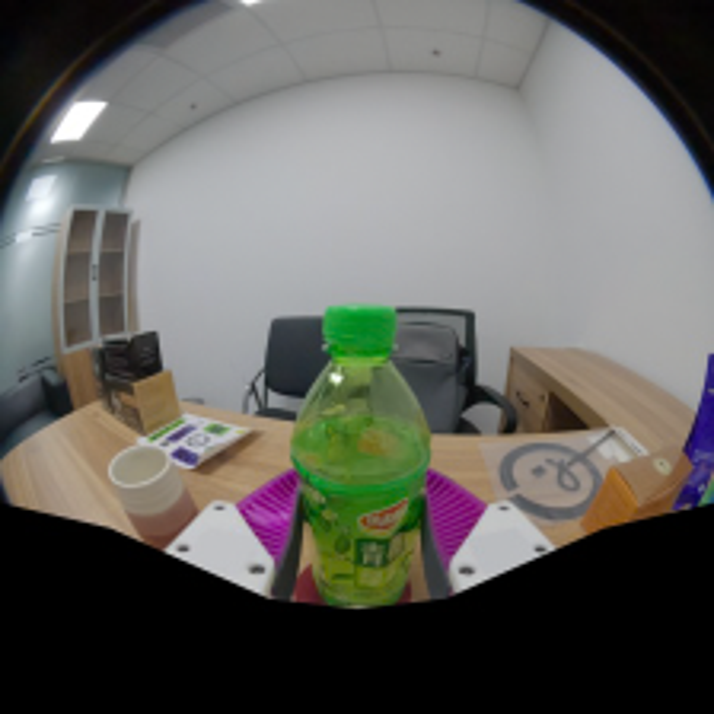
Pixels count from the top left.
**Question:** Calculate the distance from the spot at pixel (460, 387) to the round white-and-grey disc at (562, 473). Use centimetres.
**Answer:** approx 69.3 cm

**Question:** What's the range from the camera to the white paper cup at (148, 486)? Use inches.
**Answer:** 5.9 in.

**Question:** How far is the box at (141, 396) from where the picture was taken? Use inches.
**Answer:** 13.6 in, roughly.

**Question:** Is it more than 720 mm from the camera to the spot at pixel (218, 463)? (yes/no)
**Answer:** No.

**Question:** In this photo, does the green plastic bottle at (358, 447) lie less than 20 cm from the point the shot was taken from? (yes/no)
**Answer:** Yes.

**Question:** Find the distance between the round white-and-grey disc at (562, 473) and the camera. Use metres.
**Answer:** Looks like 0.259 m.

